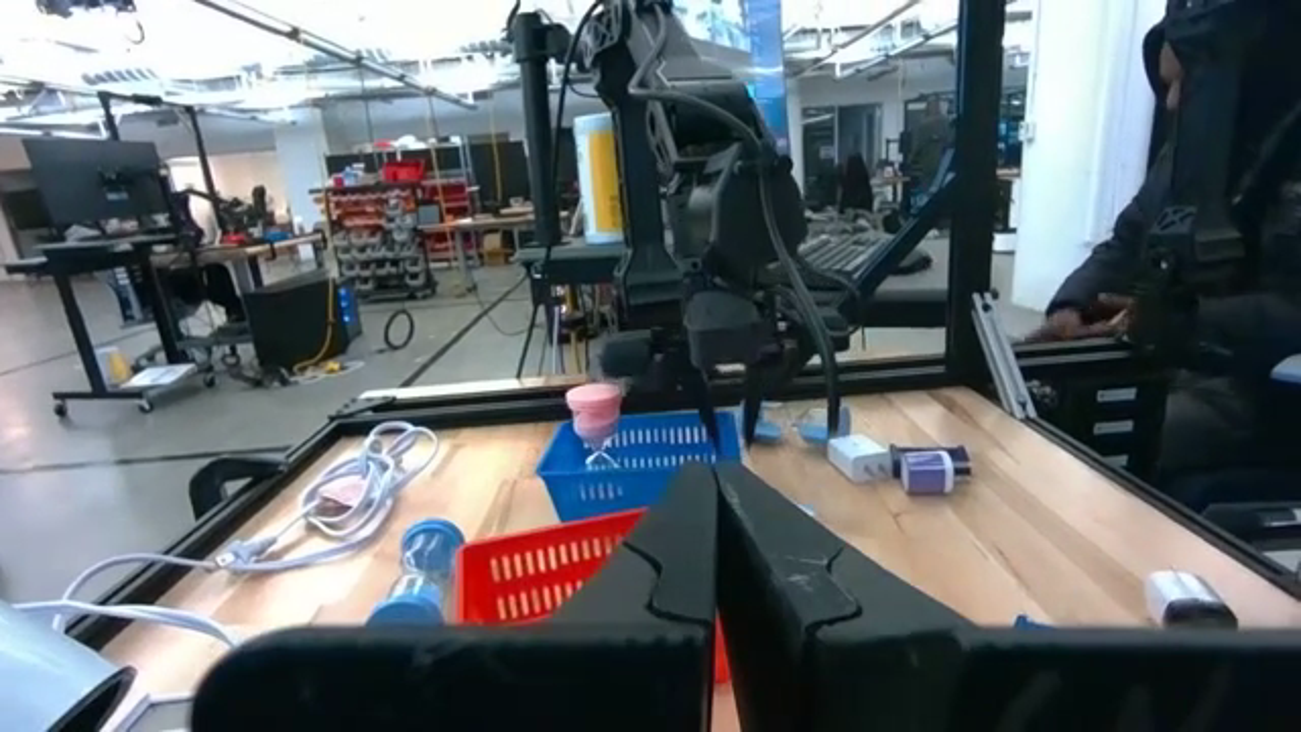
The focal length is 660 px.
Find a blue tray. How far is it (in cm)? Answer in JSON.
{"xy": [661, 440], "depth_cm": 58.5}
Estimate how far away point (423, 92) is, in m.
4.62
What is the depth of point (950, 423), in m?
0.66
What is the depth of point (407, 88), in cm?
463.1
